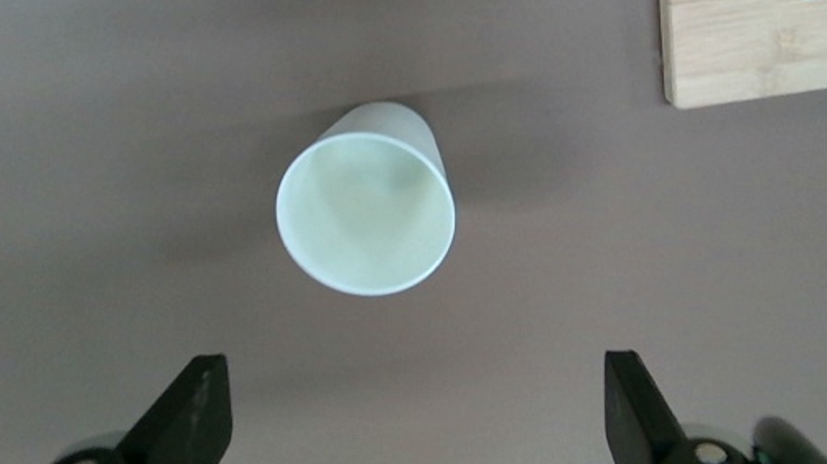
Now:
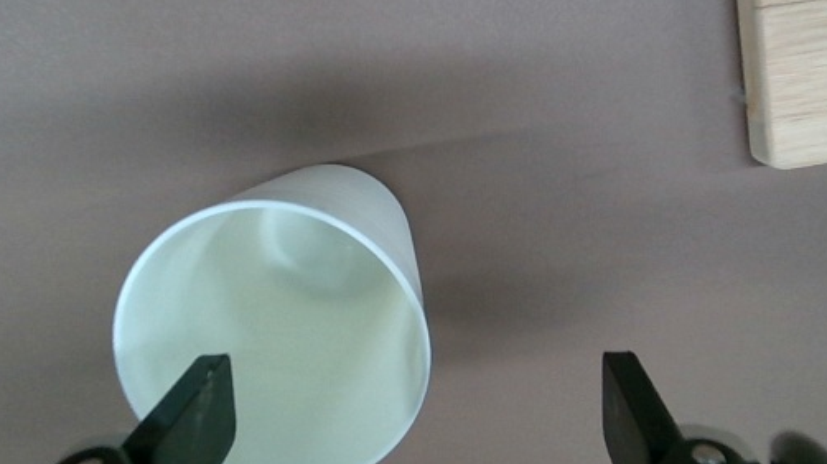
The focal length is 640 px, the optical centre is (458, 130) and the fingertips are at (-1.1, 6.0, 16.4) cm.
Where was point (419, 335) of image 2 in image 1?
[447, 206]
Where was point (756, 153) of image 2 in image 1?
[668, 96]
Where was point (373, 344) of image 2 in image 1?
[416, 214]
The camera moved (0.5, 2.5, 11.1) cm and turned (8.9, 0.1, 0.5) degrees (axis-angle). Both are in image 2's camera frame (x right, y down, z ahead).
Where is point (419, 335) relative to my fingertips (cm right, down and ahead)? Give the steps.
In image 1: (447, 206)
Lens distortion: small
Corrected for the turn = (447, 206) rotated by (-8.9, -0.1, -0.5) degrees = (447, 310)
Shift in x = 447 − 419 = 28 px
Pixels from centre = 447 − 458 = -11 px
Depth = (focal length × move right − pixels from centre × move ahead) ÷ shift = (640 × 0.5 − (-11) × 11.1) ÷ 28 = (320 − (-122.1)) ÷ 28 = 442.1 ÷ 28 = 15.8 cm
Right of the camera = (x − centre x) × depth ÷ focal length = (419 − 458) × 15.8 ÷ 640 = -1.0 cm
Down from the camera = (y − centre y) × depth ÷ focal length = (335 − 130) × 15.8 ÷ 640 = 5.1 cm
From the fingertips = (right, down, depth) − fingertips = (-1.0, 5.1, 15.8) − (-1.1, 6.0, 16.4) = (0.1, -0.9, -0.6) cm
Between the fingers? yes
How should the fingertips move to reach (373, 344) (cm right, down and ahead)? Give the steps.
In image 1: (416, 214)
Lens distortion: small
Corrected for the turn = (416, 214) rotated by (-8.9, -0.1, -0.5) degrees = (415, 318)
Shift in x = 415 − 373 = 42 px
Pixels from centre = 415 − 458 = -43 px
Depth = (focal length × move right − pixels from centre × move ahead) ÷ shift = (640 × 0.5 − (-43) × 11.1) ÷ 42 = (320 − (-477.3)) ÷ 42 = 797.3 ÷ 42 = 19.0 cm
Right of the camera = (x − centre x) × depth ÷ focal length = (373 − 458) × 19.0 ÷ 640 = -2.5 cm
Down from the camera = (y − centre y) × depth ÷ focal length = (344 − 130) × 19.0 ÷ 640 = 6.4 cm
From the fingertips = (right, down, depth) − fingertips = (-2.5, 6.4, 19.0) − (-1.1, 6.0, 16.4) = (-1.4, 0.4, 2.6) cm
Between the fingers? no
